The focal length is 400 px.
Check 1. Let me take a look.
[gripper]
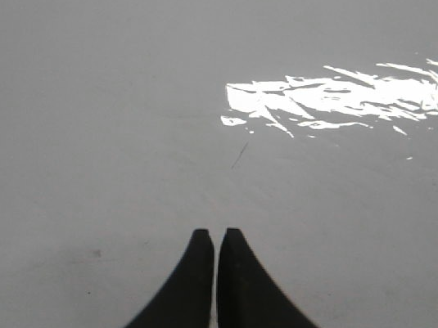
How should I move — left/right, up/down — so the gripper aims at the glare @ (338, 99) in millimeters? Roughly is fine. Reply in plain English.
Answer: Go 71 mm right and 15 mm up.
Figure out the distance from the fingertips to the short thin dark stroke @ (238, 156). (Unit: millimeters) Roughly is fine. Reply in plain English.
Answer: Close to 102 mm.
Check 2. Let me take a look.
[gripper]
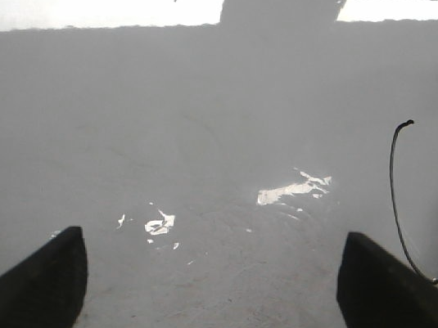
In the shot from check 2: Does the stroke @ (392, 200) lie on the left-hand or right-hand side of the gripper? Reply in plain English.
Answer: Right!
